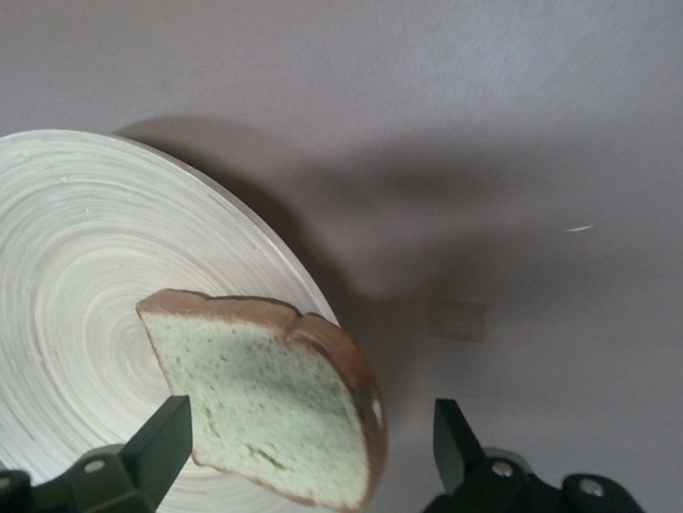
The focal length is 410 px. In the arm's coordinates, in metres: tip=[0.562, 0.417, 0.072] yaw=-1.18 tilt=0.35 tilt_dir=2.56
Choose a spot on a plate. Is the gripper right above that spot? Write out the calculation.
Plate: at (75, 268)
Where the gripper would land: (328, 387)
Error right in the picture ~ -0.177 m
Error up in the picture ~ 0.023 m
Picture right, in the arm's axes = (cos(yaw), sin(yaw)) = (cos(-1.18), sin(-1.18)) = (0.381, -0.925)
Picture up, in the arm's axes = (-sin(yaw), cos(yaw)) = (0.925, 0.381)
Move = error right * picture right + error up * picture up = -0.177 * (0.381, -0.925) + 0.023 * (0.925, 0.381) = (-0.046, 0.172) m
Target = tip + move = (0.562, 0.417) + (-0.046, 0.172) = (0.516, 0.589) m
Length of the move = sqrt((-0.046)**2 + 0.172**2) = 0.178 m
Lined up (within 0.02 m)? 0.178 >= 0.02, so no
